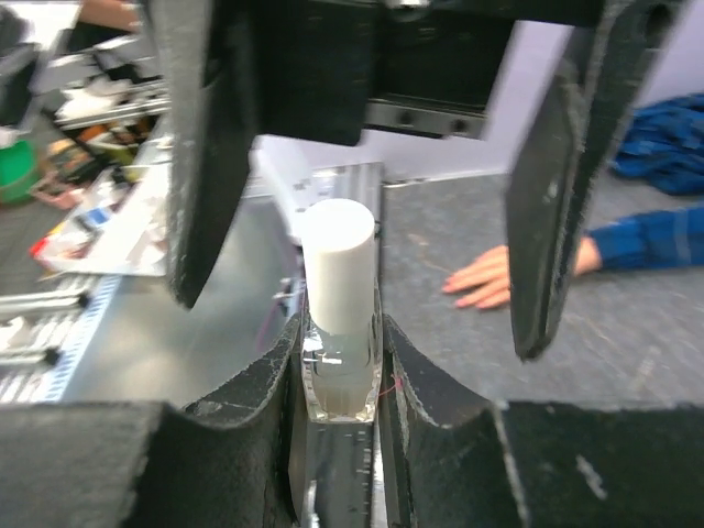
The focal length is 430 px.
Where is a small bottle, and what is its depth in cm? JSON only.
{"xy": [341, 356], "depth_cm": 10.5}
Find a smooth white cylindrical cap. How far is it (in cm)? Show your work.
Position in the image: (338, 226)
Opposite edges: (305, 266), (374, 266)
Size in the image = 374 - 305 = 69 px
Physical size ≈ 1.5 cm
Distance = focal length · physical size / size in the image = 430 · 1.5 / 69 = 9.3 cm
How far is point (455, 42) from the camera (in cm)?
13.6
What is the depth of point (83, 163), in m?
2.485
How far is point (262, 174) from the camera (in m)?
0.484
